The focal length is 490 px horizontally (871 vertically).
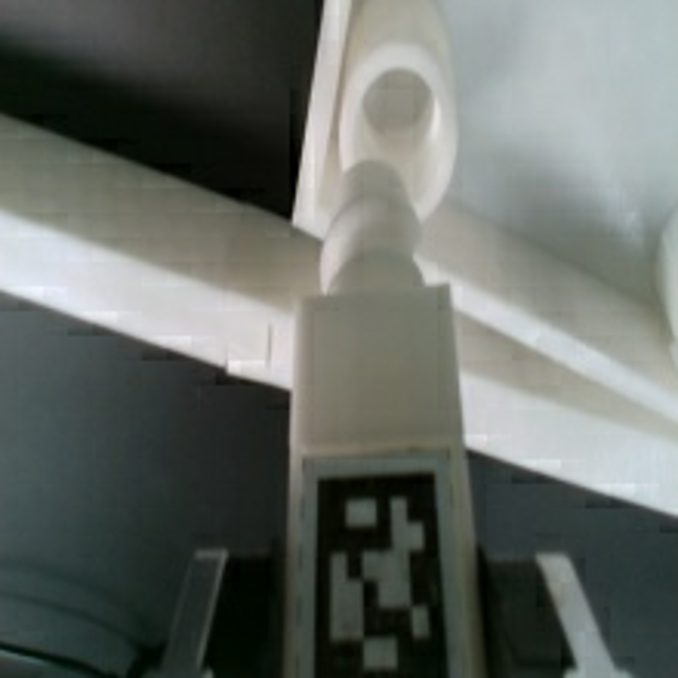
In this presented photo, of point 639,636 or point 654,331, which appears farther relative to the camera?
point 639,636

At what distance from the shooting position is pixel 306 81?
0.17 metres

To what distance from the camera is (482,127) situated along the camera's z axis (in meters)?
0.16

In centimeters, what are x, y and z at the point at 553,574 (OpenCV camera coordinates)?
(3.2, 2.0, 7.4)

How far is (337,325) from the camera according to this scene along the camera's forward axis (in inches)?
3.30

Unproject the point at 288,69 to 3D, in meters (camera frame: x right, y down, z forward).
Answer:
(-0.017, -0.052, 0.166)

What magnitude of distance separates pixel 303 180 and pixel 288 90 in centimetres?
3.5

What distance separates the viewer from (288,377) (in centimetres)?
17.7

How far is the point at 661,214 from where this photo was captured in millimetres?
167

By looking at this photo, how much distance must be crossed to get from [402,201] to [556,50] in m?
0.08

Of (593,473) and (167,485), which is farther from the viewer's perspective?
(167,485)

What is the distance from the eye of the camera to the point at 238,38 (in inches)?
6.46

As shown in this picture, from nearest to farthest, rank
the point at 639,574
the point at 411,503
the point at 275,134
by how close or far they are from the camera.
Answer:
the point at 411,503 < the point at 275,134 < the point at 639,574

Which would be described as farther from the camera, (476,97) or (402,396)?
(476,97)

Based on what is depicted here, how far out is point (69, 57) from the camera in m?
0.17

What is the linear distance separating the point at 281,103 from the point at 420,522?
0.12 meters

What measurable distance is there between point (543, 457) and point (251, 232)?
0.12m

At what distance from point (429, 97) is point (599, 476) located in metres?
0.10

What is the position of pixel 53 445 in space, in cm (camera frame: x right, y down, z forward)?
(-14.7, 3.1, 25.5)

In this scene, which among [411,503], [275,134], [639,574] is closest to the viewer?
[411,503]

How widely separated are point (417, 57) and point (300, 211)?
4.3cm

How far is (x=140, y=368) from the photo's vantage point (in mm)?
228

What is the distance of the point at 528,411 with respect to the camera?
6.83 inches
